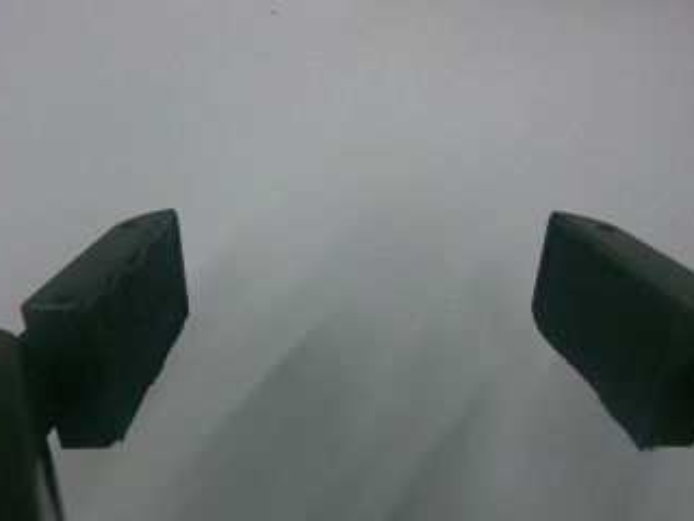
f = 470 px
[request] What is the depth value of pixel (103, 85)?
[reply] 180 millimetres.
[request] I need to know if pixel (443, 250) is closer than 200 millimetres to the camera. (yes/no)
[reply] Yes.
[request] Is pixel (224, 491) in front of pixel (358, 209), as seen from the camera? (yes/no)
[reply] Yes.
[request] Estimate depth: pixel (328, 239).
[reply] 138 millimetres.
